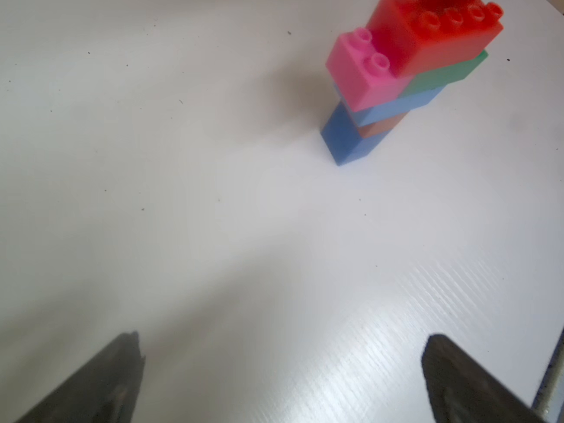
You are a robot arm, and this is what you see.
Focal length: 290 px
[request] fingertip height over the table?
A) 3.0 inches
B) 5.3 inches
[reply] A
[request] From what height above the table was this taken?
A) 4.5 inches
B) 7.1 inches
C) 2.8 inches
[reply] B
